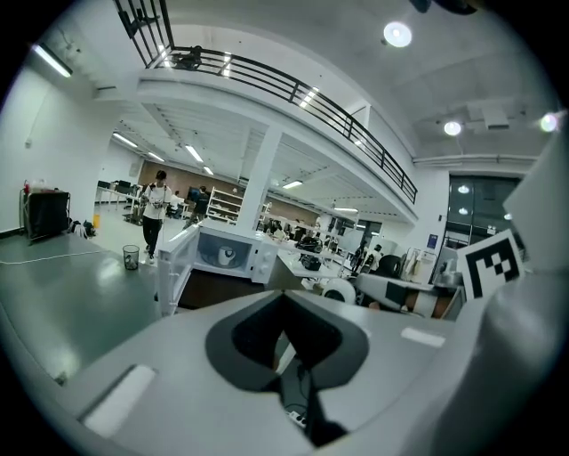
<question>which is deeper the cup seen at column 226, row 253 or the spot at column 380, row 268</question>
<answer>spot at column 380, row 268</answer>
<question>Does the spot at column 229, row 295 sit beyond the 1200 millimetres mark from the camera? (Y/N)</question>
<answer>N</answer>
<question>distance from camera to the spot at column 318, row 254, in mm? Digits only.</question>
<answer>2228</answer>
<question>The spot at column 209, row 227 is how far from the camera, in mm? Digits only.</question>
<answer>588</answer>
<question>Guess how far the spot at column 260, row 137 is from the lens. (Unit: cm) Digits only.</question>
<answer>229.7</answer>
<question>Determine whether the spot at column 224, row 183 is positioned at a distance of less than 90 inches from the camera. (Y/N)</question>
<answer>N</answer>
